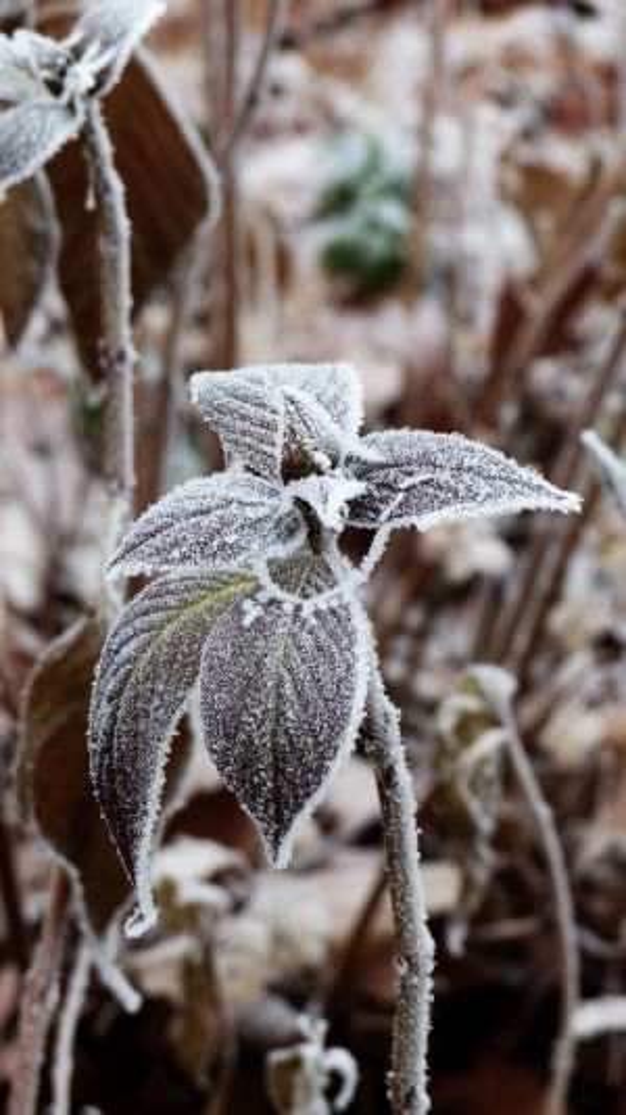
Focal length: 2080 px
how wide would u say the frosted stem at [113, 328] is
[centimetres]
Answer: 0.5 cm.
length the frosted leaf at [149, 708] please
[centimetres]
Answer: 5.6 cm.
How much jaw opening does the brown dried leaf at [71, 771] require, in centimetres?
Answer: 3.5 cm.
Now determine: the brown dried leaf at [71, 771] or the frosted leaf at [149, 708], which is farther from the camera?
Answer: The brown dried leaf.
